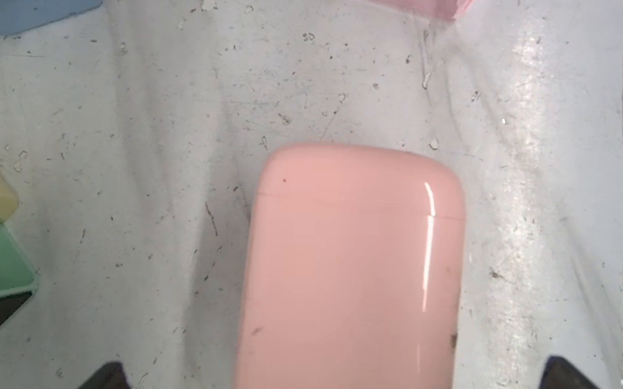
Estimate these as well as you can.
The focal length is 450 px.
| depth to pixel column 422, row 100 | 18 centimetres. |
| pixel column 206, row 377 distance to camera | 18 centimetres. |
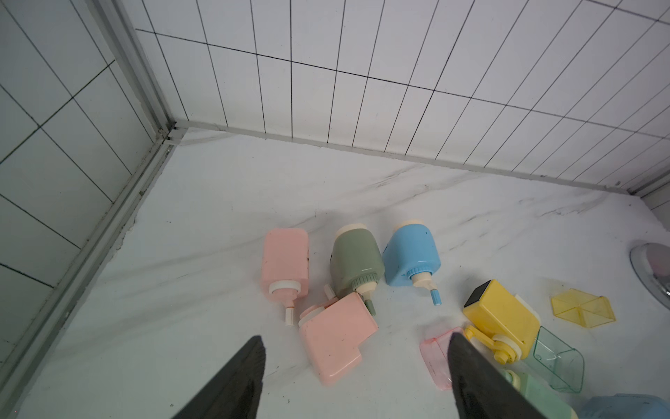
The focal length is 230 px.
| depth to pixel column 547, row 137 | 51 centimetres. |
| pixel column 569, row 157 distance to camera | 56 centimetres. |
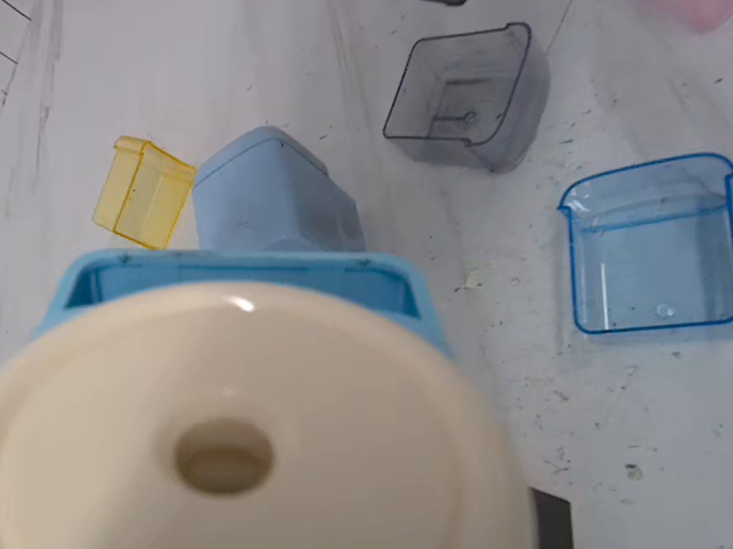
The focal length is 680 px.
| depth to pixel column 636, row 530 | 26 centimetres. |
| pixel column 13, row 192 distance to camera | 51 centimetres. |
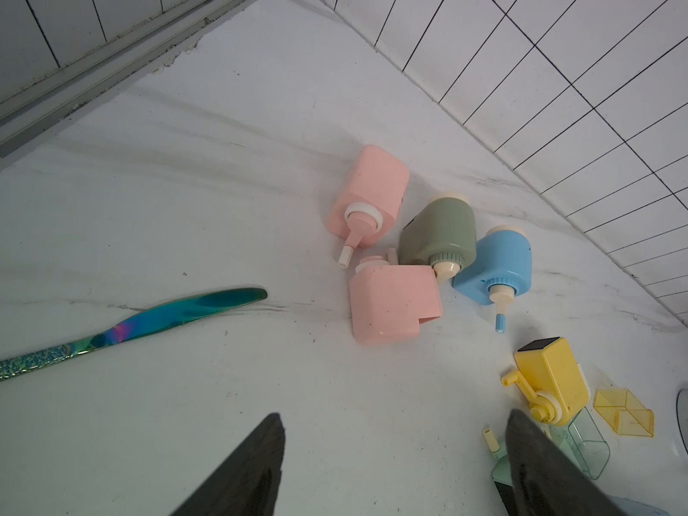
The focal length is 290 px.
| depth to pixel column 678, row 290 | 52 centimetres. |
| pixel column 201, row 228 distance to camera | 27 centimetres. |
